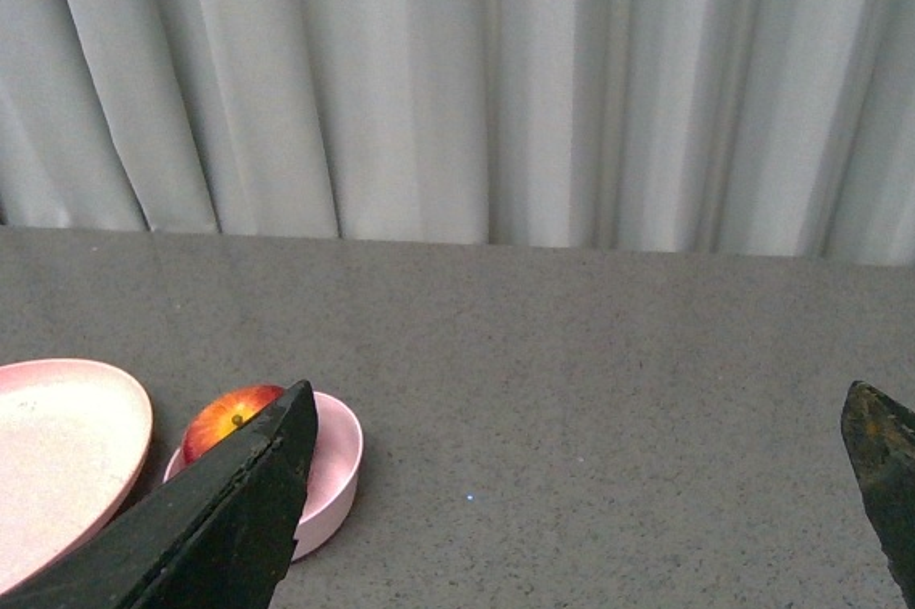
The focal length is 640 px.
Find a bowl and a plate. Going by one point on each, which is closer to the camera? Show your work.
Bowl: at (341, 439), depth: about 43.5 cm
Plate: at (76, 418), depth: about 49.2 cm
Compare the depths: 43.5 < 49.2
Closer: bowl
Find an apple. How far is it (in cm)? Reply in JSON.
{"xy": [230, 410], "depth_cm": 38.7}
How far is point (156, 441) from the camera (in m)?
0.478
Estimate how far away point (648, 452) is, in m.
0.463
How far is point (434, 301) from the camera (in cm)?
63.4
